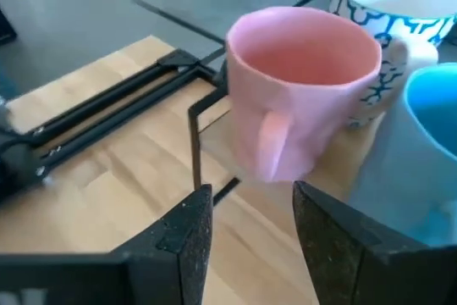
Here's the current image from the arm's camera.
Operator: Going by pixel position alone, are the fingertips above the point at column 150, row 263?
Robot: Yes
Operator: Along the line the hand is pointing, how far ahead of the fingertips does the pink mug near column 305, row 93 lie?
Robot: ~4cm
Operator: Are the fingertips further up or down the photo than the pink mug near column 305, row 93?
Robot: Down
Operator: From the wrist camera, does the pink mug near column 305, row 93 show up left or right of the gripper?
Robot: Right
